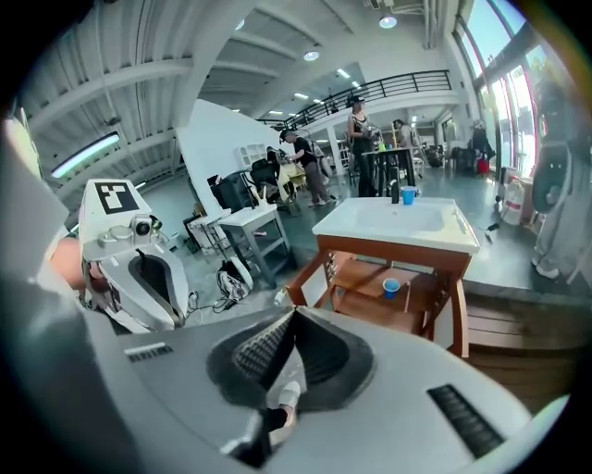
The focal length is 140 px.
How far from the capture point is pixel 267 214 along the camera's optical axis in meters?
1.23

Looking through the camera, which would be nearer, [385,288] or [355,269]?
[385,288]

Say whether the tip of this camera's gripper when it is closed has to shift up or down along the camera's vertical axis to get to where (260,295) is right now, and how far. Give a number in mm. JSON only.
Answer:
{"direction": "down", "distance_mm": 567}

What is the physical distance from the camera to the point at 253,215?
1154 mm

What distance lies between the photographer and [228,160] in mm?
3245

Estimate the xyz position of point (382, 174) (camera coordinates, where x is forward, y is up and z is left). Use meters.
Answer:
(1.568, 0.800, -1.125)

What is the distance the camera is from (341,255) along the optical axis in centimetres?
79.2

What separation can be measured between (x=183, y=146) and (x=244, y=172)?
1.36 meters

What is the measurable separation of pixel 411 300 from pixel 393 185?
54.4 cm

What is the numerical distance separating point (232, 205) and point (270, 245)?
1784mm

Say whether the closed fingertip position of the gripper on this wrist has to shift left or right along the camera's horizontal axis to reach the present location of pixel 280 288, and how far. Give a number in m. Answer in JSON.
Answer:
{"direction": "left", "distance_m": 0.154}

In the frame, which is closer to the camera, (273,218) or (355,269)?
(355,269)

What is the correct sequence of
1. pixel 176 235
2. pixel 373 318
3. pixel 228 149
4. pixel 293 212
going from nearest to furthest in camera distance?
pixel 373 318 < pixel 293 212 < pixel 228 149 < pixel 176 235

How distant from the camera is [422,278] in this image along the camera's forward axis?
0.56m

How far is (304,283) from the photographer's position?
21.64 inches

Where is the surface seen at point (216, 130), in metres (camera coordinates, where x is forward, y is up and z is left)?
(2.809, 2.709, 2.058)

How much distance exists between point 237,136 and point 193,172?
198.2 cm

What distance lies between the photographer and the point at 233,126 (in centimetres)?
316.3

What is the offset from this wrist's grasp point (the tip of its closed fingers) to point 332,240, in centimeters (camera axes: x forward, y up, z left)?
(46.5, 3.3, -15.8)

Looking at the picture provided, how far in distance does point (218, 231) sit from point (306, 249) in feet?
6.26

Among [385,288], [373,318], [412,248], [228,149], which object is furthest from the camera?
[228,149]

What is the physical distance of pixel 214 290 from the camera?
1609mm

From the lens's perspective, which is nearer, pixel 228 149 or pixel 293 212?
pixel 293 212

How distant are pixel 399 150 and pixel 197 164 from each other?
3329 mm

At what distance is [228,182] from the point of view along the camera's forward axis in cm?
237.8

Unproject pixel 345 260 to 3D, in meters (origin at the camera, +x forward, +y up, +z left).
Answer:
(0.847, -0.159, -0.311)

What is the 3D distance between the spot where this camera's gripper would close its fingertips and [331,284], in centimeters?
69.7
